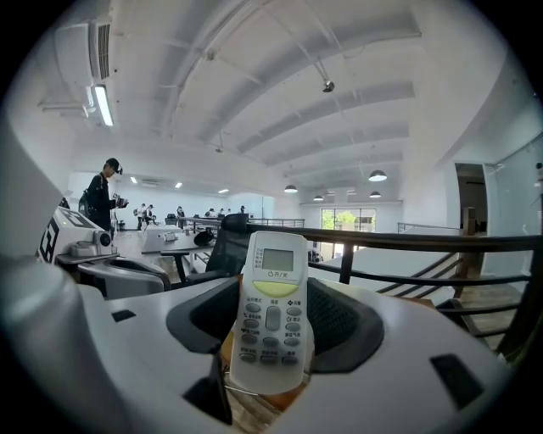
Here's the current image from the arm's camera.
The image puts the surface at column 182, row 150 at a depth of 3.30m.
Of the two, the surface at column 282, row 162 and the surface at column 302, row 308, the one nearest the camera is the surface at column 302, row 308.
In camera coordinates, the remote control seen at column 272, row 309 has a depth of 0.08m.
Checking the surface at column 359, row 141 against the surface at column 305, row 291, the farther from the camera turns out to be the surface at column 359, row 141.
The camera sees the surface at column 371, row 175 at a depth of 2.99m.
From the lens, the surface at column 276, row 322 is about 0.07m away.
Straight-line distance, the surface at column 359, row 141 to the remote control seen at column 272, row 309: 4.83m.
